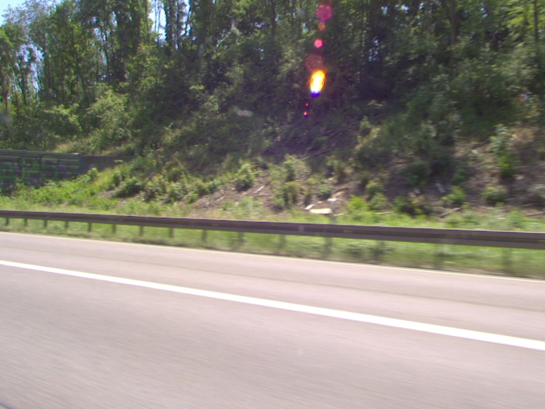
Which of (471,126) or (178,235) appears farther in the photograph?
(471,126)

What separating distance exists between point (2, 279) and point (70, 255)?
301 cm

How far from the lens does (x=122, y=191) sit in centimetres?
2986

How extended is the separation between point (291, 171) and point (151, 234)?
12239 mm

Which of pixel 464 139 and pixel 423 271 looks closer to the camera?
pixel 423 271

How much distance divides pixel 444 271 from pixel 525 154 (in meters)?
16.3

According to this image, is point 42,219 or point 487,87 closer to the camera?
point 42,219

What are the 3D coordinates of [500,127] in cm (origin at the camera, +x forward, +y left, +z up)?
(2576, -1325, 430)

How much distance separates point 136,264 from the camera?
9.49m

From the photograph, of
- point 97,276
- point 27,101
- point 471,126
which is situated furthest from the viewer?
point 27,101

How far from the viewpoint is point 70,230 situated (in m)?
16.2

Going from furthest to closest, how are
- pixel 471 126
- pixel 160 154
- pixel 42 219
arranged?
pixel 160 154 > pixel 471 126 > pixel 42 219

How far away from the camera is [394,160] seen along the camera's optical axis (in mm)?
25495

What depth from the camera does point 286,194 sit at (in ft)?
76.7

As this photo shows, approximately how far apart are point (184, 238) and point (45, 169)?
2723 centimetres

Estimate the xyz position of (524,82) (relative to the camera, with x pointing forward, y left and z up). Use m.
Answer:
(29.62, -16.95, 7.84)

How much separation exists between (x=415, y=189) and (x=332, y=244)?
1124 centimetres

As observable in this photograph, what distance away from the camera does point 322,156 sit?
28948 mm

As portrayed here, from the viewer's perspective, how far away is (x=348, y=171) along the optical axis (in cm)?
2544

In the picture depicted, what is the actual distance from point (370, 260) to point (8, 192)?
32.9 metres

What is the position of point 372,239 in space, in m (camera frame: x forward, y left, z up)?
(10.09, -2.25, -0.74)

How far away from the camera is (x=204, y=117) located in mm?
46390

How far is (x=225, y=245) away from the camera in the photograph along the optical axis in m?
12.7
